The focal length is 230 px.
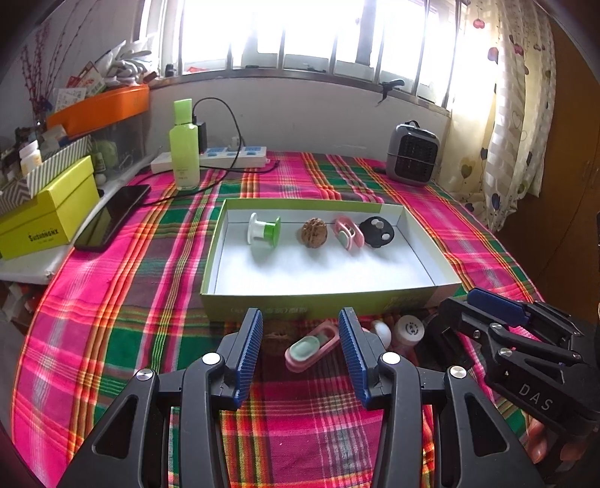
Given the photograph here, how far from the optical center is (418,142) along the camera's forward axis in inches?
15.86

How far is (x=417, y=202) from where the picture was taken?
0.407 m

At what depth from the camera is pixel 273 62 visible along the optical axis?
1.515 feet

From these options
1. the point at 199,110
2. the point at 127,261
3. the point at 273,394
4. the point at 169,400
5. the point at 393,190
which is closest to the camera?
the point at 169,400

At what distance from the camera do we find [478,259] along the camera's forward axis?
0.286m

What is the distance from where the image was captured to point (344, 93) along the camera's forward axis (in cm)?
52.4

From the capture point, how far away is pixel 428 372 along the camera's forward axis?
2.80 inches

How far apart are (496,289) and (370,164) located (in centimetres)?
42.4

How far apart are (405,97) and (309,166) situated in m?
0.425

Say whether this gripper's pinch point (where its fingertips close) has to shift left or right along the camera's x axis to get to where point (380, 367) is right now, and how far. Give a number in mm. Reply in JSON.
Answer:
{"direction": "right", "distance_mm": 30}

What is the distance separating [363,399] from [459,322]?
97mm

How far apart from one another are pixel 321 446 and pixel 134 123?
70.3cm

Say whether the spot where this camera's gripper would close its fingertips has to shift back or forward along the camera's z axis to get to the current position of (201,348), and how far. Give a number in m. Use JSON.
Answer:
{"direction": "forward", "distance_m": 0.032}

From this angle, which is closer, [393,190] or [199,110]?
[393,190]

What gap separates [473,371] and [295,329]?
0.179 metres

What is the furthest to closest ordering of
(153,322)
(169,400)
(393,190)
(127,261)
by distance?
(393,190) > (127,261) > (153,322) > (169,400)

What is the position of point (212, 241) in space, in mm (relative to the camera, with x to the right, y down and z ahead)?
(-80, -13, 201)

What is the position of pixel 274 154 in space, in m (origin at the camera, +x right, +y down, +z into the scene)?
(-0.060, -0.241, 0.516)

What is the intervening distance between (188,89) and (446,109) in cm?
81.8

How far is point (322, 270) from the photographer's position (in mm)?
239

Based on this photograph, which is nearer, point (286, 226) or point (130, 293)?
point (130, 293)

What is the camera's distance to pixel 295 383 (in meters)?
0.151

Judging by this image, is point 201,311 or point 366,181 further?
point 366,181

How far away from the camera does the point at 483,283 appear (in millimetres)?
247

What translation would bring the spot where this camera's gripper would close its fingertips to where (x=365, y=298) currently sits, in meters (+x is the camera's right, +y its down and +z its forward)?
(0.053, 0.000, 0.049)

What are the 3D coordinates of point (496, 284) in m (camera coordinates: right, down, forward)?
(0.289, 0.043, 0.247)

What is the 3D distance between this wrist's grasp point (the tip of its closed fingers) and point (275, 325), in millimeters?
39
